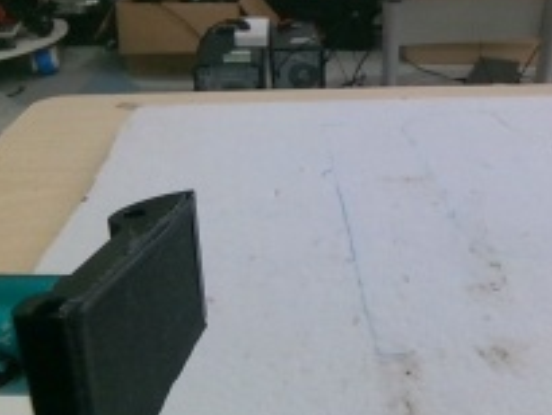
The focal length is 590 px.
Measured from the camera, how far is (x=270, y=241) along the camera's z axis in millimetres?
279

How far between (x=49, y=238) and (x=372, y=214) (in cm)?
16.2

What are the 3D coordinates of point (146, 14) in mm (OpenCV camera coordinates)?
(-510, -782, 2465)

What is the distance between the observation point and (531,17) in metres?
1.844

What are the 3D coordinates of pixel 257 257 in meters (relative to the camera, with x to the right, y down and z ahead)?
(-0.007, 0.022, 0.268)

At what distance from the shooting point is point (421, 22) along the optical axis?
180.9 centimetres

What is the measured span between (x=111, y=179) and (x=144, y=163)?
0.023m

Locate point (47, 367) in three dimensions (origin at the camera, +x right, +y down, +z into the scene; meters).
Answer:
(-0.025, 0.018, 0.070)

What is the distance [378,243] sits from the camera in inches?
10.59

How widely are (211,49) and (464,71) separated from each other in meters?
1.342

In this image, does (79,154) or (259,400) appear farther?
(79,154)

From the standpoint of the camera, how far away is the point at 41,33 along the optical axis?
271.6 centimetres

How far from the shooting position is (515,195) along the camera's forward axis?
299 millimetres

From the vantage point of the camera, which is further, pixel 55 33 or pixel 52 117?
pixel 55 33

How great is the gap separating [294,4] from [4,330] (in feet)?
9.455

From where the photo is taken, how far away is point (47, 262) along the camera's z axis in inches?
10.94

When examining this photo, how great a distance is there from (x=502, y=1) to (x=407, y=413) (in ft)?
6.260

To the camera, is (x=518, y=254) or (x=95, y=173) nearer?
(x=518, y=254)

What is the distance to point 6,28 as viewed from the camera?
8.328 feet

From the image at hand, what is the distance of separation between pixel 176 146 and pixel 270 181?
0.263 feet

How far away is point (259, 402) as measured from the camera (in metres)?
0.197

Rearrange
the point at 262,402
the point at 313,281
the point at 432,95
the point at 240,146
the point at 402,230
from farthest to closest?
the point at 432,95 → the point at 240,146 → the point at 402,230 → the point at 313,281 → the point at 262,402

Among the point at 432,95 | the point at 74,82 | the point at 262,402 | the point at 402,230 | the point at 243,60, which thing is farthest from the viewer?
the point at 74,82
